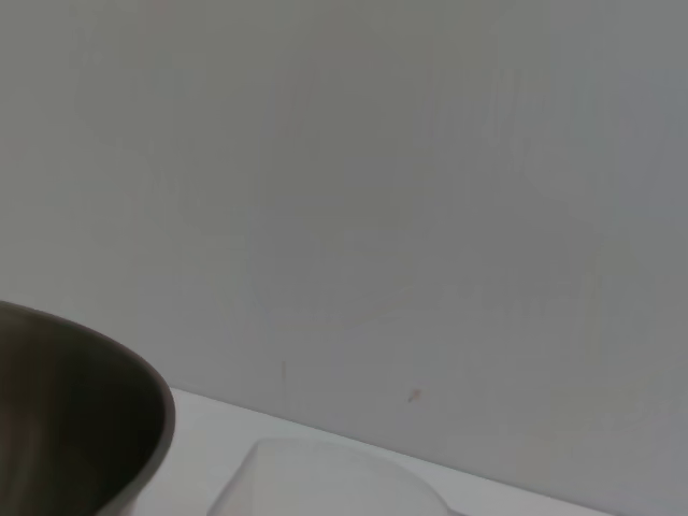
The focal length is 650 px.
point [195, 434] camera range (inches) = 16
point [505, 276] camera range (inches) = 15
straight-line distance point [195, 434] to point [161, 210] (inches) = 6
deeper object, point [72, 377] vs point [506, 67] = point [506, 67]
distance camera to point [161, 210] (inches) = 17
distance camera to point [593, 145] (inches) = 13
